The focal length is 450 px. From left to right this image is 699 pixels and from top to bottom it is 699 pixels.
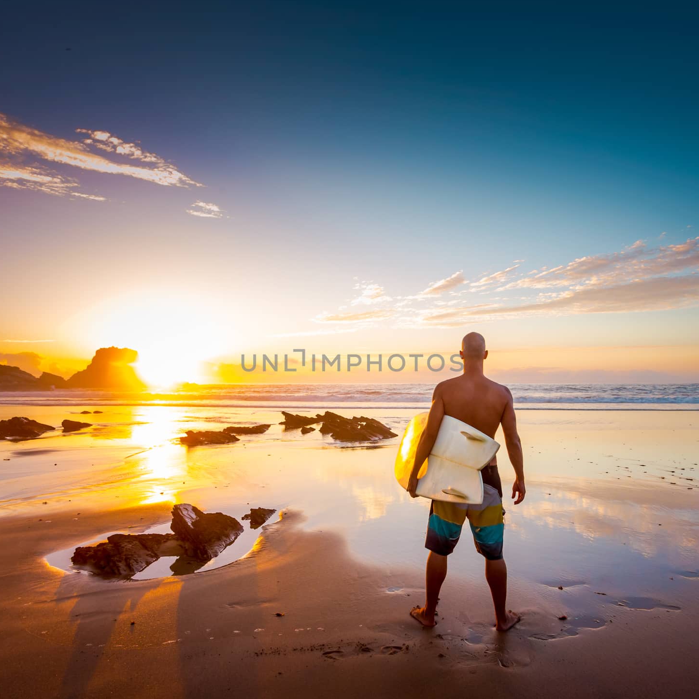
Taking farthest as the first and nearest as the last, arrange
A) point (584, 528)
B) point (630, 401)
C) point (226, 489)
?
point (630, 401)
point (226, 489)
point (584, 528)

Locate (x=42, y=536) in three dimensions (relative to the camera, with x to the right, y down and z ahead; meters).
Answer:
(-4.02, 2.47, 5.84)

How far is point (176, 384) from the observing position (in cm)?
7001

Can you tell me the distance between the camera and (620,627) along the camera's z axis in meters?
3.68

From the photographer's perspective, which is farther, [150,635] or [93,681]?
[150,635]

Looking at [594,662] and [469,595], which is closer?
[594,662]

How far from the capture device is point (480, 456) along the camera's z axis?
3766mm

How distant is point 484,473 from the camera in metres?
3.90

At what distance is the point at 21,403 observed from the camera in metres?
35.9

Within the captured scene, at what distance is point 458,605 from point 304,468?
655 centimetres

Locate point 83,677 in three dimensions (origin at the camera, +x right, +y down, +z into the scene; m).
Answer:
(-1.80, 2.23, 2.99)

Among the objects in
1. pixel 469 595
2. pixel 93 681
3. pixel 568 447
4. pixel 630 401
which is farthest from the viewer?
pixel 630 401

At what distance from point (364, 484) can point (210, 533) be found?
12.3 feet

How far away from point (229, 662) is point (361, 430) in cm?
1206

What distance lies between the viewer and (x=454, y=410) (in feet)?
13.1

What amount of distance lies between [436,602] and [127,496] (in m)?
6.26

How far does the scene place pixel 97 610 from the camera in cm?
388

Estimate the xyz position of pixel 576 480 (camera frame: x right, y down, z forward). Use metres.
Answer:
(4.50, 2.62, 8.85)

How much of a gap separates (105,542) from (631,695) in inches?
203

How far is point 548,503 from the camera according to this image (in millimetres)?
7331

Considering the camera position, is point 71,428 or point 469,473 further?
point 71,428

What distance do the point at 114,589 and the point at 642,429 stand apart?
18165 millimetres

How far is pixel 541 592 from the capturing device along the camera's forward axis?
4.29 m
